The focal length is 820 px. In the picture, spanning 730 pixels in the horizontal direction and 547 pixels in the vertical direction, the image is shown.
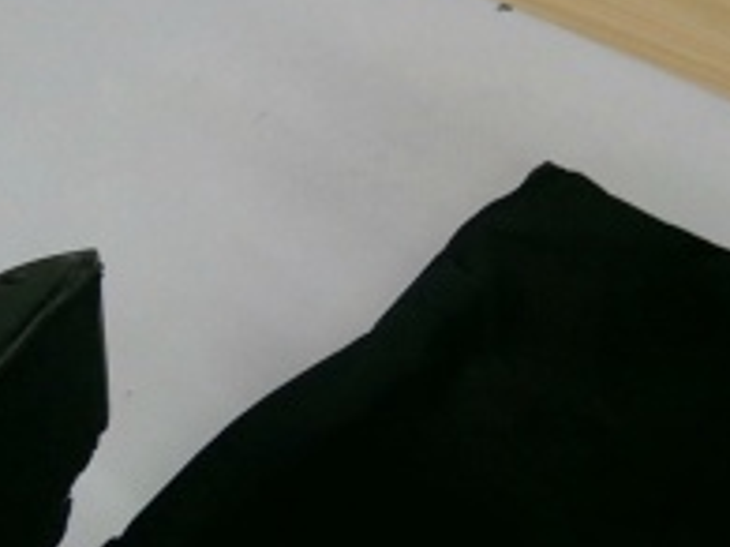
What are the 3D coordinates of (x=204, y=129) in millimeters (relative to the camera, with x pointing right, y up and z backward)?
(-39, 35, -194)

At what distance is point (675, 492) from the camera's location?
131 millimetres

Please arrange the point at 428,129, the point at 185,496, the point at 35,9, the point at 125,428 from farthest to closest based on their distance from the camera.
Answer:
the point at 35,9
the point at 428,129
the point at 125,428
the point at 185,496

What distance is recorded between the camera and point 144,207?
0.601ft

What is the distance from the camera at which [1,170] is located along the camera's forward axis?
196 millimetres

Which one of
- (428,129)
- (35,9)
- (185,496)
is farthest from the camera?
(35,9)

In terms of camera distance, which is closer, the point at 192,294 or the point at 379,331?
the point at 379,331

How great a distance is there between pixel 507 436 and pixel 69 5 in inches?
6.88

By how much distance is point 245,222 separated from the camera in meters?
0.177

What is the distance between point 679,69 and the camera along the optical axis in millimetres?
210

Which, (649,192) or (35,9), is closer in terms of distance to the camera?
(649,192)

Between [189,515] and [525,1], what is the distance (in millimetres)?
171

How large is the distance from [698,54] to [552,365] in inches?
4.55

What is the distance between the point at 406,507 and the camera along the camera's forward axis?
0.130 m

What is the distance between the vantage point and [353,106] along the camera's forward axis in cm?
19.1

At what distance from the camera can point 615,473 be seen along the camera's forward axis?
0.436 feet

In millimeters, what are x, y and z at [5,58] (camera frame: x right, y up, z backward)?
(-99, 59, -219)

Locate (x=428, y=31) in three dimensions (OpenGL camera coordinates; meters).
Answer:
(0.016, 0.060, -0.201)

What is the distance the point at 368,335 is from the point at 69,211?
0.277ft

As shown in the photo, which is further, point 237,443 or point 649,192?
point 649,192

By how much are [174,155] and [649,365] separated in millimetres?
115

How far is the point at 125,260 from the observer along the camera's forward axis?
0.577ft

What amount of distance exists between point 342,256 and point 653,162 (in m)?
0.068
